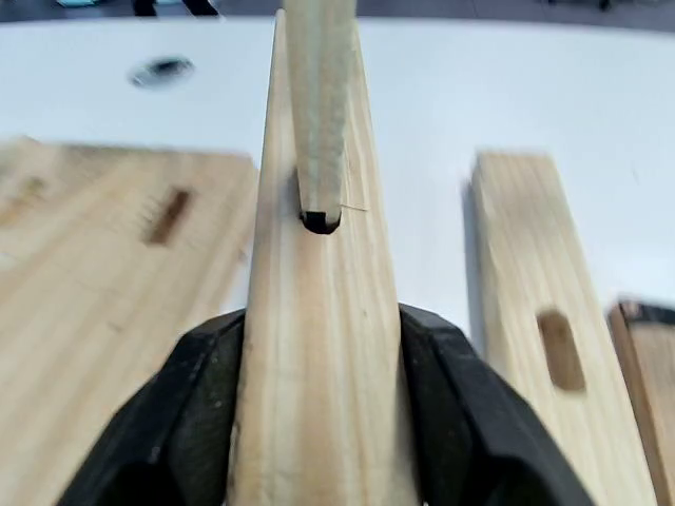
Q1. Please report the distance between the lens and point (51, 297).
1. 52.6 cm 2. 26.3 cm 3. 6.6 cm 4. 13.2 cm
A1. 4.

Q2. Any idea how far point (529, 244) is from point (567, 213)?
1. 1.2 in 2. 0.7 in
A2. 1.

